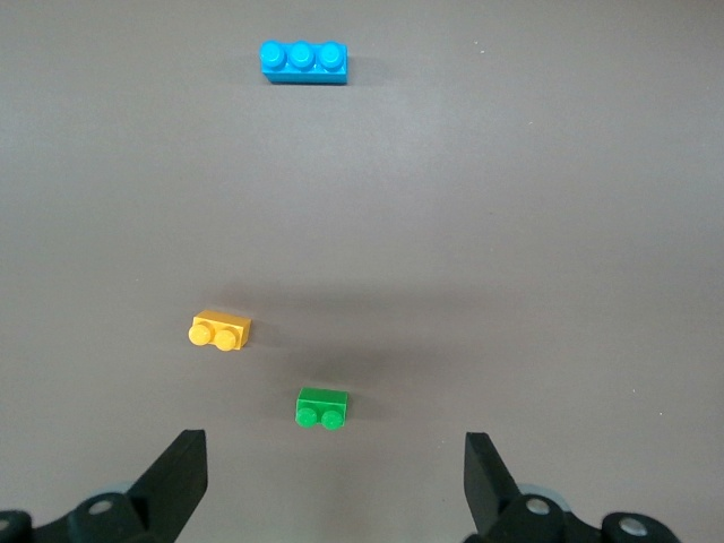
[INFO] the blue three-stud brick near (287, 62) depth (cm): 47
[INFO] true width of the green two-stud brick near (320, 406) (cm): 4
[INFO] the yellow block size along longest axis (cm): 7
[INFO] the green two-stud brick near (320, 406) length estimate (cm): 6
[INFO] point-to-point distance the green two-stud brick near (320, 406)–the yellow block near (224, 330) (cm): 15
